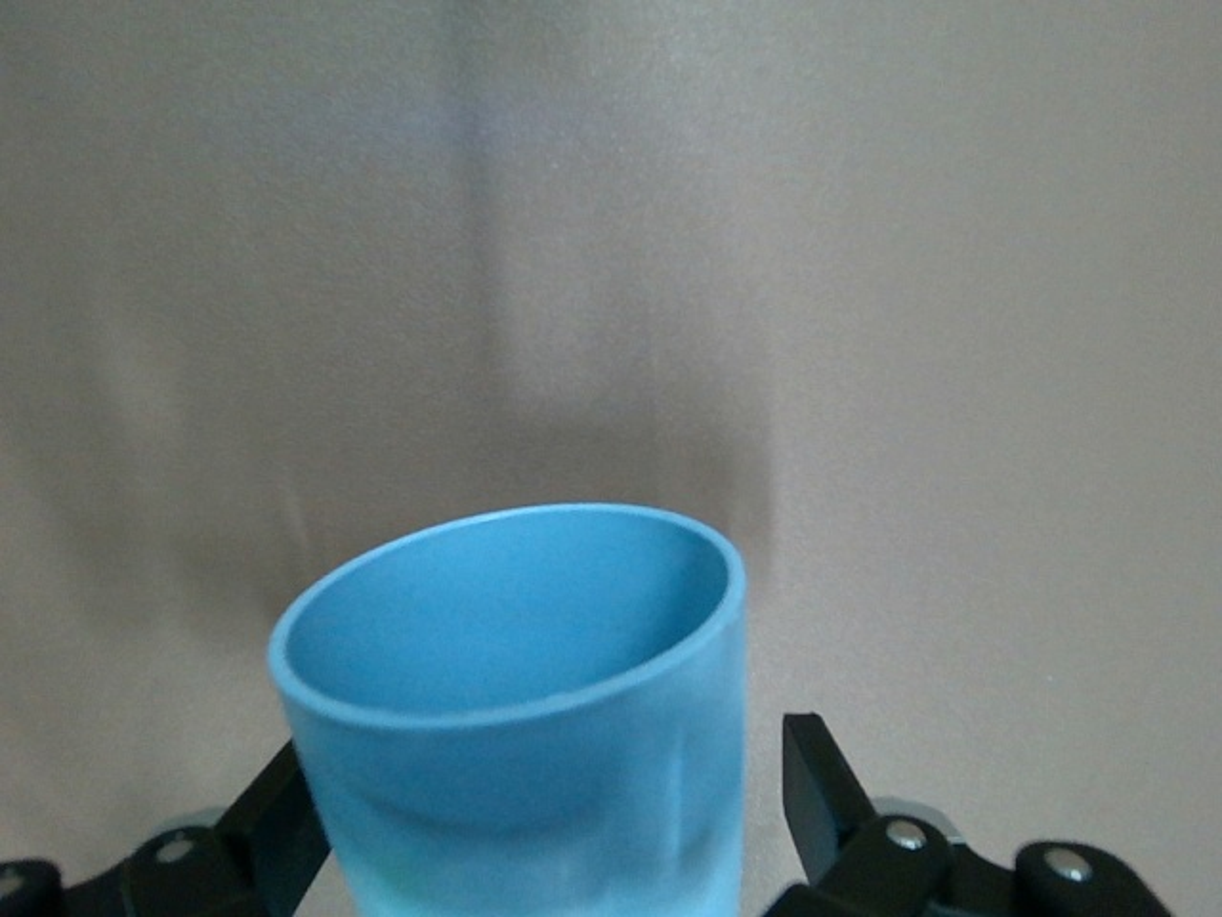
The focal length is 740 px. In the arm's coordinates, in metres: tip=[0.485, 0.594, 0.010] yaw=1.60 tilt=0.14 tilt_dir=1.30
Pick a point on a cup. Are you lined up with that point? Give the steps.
Cup: at (526, 709)
Going straight down, the gripper lands at: (567, 730)
Gap right in the picture ≈ -0.010 m
Gap up in the picture ≈ 0.036 m
Picture right, in the arm's axes = (cos(yaw), sin(yaw)) = (cos(1.60), sin(1.60)) = (-0.029, 1.000)
Picture up, in the arm's axes = (-sin(yaw), cos(yaw)) = (-1.000, -0.029)
Move = gap right × picture right + gap up × picture up = -0.010 × (-0.029, 1.000) + 0.036 × (-1.000, -0.029) = (-0.036, -0.011) m
Target = tip + move = (0.485, 0.594) + (-0.036, -0.011) = (0.449, 0.583) m
Distance to move = √((-0.036)² + (-0.011)²) = 0.038 m
Lined up (within 0.02 m)? 0.038 ≥ 0.02, so no
